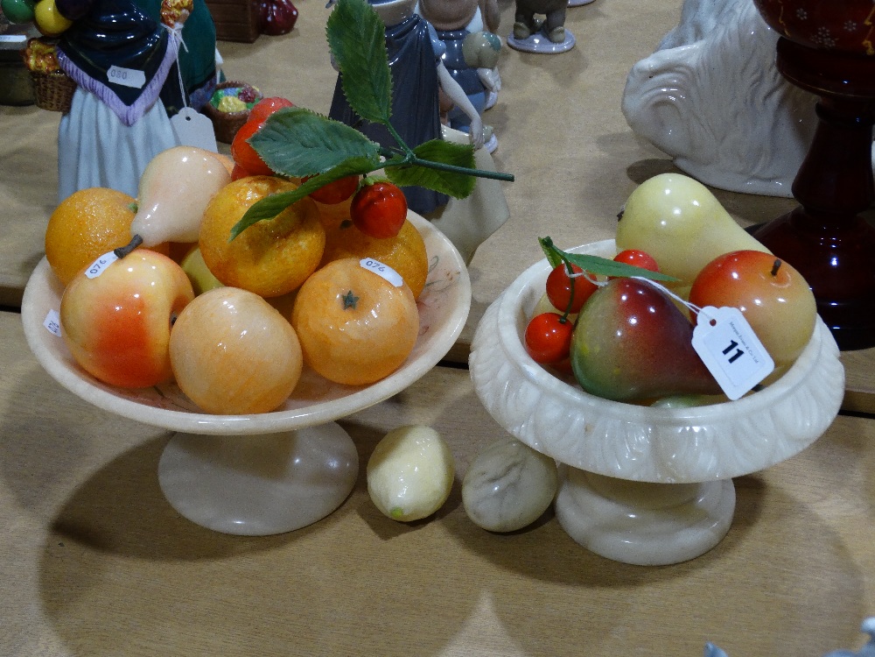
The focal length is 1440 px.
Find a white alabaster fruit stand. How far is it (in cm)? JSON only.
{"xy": [262, 444], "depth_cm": 86.8}
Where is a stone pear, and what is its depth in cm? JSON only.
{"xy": [637, 345], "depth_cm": 73.6}
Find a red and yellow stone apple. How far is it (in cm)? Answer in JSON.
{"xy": [125, 319], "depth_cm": 75.8}
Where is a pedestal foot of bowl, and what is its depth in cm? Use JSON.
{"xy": [258, 478], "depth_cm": 86.3}
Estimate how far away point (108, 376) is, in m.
0.77
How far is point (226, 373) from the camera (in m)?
0.75
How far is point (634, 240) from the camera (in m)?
0.82
